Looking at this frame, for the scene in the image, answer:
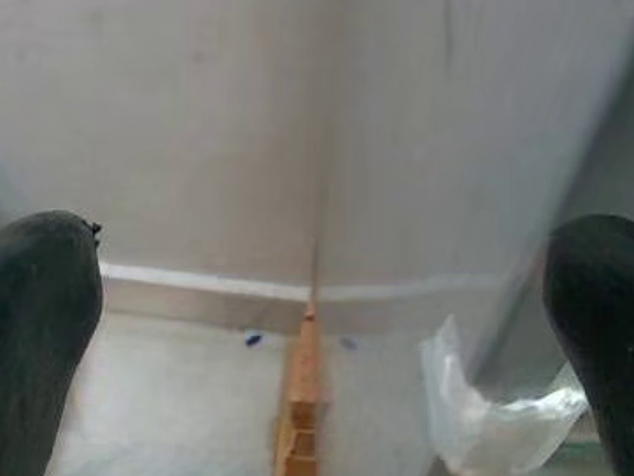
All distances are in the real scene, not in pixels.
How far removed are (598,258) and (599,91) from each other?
0.026 m

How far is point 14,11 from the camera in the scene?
0.595 metres

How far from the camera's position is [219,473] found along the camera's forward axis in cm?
79.7

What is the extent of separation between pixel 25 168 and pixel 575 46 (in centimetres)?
72.8

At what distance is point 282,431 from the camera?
78.0 centimetres

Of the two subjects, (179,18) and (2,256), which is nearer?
(2,256)

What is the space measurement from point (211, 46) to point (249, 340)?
417 millimetres

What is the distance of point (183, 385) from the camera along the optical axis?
856 mm

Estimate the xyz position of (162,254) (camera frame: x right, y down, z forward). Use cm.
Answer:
(-18.5, 2.0, 83.4)

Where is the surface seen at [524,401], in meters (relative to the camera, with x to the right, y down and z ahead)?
(0.045, 0.036, 0.160)

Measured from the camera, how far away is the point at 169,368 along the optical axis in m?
0.868

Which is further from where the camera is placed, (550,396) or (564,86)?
(550,396)

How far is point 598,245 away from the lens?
91 mm

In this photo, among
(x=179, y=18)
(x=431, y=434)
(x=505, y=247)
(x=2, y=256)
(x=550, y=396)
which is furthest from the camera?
(x=179, y=18)

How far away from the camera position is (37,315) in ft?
0.246

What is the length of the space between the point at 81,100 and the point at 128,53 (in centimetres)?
8.2

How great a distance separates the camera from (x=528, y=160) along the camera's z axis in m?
0.126

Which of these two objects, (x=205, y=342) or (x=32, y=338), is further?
(x=205, y=342)

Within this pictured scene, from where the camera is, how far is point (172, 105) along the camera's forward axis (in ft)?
2.169

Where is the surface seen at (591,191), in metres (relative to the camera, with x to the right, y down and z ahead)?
(0.043, -0.007, 0.112)

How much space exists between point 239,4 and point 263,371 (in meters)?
0.467

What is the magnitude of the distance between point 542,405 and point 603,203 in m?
0.062

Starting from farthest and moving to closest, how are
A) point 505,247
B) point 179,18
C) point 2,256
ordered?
1. point 179,18
2. point 505,247
3. point 2,256
